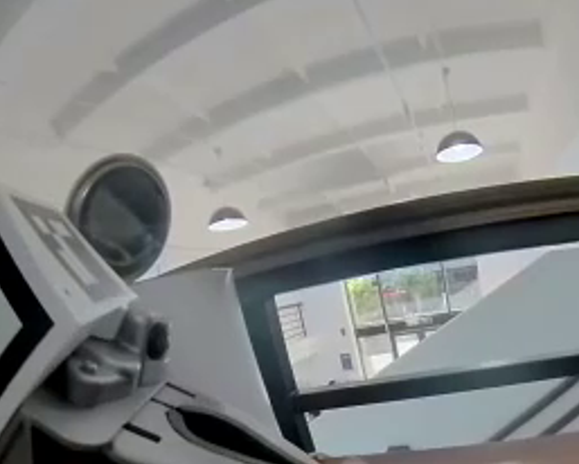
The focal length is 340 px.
Input: Now determine: point (523, 84) or point (512, 248), which is farther from the camera?
Output: Point (523, 84).
Input: In the actual world, point (453, 52) is how far from point (438, 357)? (in m)
Output: 3.77 m.
Input: Give me the range from the camera to point (453, 52). (in m)
Output: 3.88 m.
Input: How far are point (478, 46) and point (336, 86) from each other? (in m)
Output: 1.79 m.
Input: Distance of point (478, 46) from the lens? (in m)
Output: 3.68 m.
Input: Which is more close to camera, point (336, 86) or point (438, 357)?
Output: Point (438, 357).
